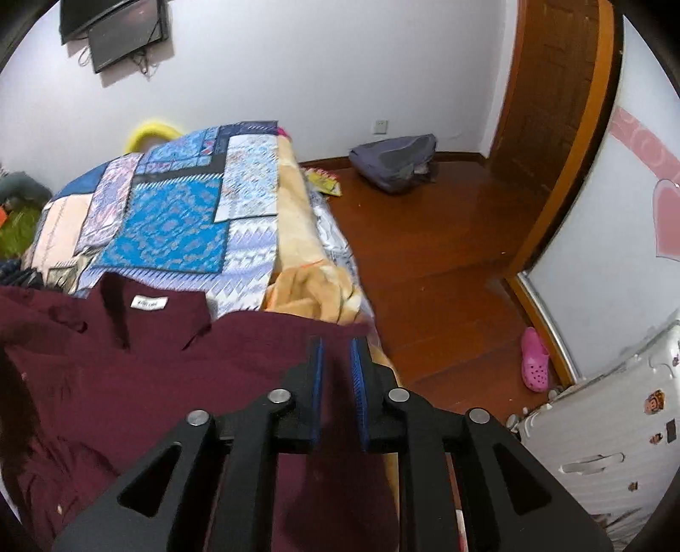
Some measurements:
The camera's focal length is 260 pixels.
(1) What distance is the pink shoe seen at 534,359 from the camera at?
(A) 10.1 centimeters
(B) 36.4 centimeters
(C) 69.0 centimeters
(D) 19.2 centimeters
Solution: (C) 69.0 centimeters
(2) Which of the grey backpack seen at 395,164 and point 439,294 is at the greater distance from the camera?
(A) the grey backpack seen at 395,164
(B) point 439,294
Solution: (A) the grey backpack seen at 395,164
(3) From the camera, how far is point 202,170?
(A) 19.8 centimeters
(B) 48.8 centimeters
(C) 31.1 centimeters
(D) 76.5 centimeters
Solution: (B) 48.8 centimeters
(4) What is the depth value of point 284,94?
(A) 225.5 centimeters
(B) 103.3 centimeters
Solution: (B) 103.3 centimeters
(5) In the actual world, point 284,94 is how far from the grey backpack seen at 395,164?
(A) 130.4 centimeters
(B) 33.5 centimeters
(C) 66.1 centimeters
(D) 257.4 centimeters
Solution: (C) 66.1 centimeters
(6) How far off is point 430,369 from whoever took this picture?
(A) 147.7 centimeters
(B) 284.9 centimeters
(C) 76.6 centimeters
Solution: (C) 76.6 centimeters
